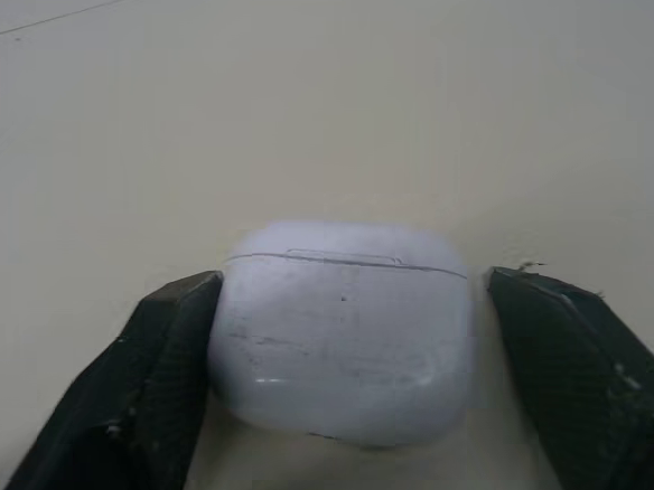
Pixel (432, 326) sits eight centimetres from the camera.
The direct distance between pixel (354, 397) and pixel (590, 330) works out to four centimetres.
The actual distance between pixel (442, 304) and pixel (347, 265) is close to two centimetres.
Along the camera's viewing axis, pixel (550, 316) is eight centimetres out.
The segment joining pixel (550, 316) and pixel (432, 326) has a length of two centimetres.
